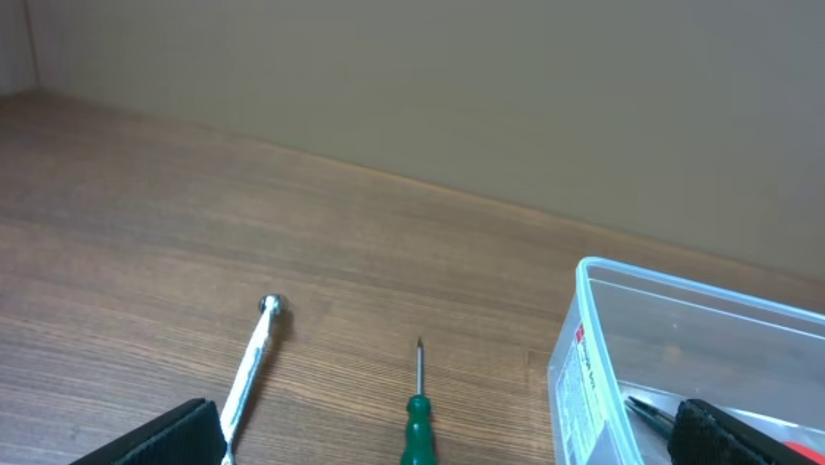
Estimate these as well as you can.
From the current fingertip position, the screwdriver at column 418, row 458 is reached by moving 0.7 in to the left, 5.8 in down and 4.6 in forward.
From the fingertips, the distance to the thin metal shaft at column 418, row 383 comes to 9.4 in.
The side-to-side move that centers the gripper on the silver wrench at column 271, row 302 is 5.2 in to the left.
The axial distance from the jaws to the silver wrench at column 271, row 302 is 8.9 in.
